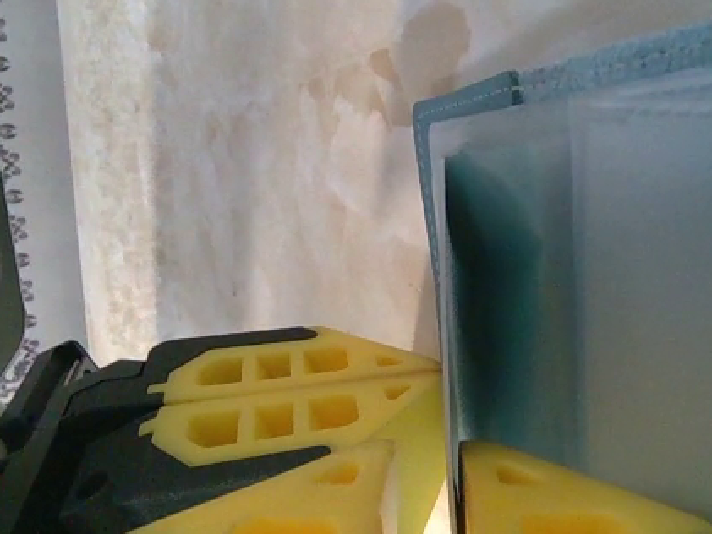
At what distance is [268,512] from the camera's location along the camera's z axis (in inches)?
2.89

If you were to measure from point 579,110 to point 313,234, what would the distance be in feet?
0.377

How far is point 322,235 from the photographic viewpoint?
0.209 metres

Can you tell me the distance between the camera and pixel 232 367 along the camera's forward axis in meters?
0.159

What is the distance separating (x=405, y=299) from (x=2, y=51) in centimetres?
57.9

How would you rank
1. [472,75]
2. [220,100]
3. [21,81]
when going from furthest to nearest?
[21,81], [220,100], [472,75]

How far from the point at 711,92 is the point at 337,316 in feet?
0.449

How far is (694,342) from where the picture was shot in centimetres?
9.4

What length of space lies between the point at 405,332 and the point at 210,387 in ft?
0.173

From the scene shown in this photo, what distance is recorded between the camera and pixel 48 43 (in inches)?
24.50

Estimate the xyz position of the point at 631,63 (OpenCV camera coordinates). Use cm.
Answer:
(4.5, -3.3, 10.3)

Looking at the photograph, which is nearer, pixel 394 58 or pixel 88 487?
pixel 88 487

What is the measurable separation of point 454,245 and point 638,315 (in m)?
0.050

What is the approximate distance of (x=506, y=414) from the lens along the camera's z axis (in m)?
0.138

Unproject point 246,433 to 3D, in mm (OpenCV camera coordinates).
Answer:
(-21, 32, 134)

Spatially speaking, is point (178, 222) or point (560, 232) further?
point (178, 222)

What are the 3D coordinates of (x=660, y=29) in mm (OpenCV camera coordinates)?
(48, -38, 98)

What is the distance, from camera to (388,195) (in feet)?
0.570

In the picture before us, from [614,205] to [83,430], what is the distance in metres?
0.116

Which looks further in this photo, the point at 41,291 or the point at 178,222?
the point at 41,291

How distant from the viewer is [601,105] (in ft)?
0.358

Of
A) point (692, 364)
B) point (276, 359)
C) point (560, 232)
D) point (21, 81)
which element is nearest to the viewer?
point (692, 364)

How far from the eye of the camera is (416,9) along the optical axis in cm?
15.2
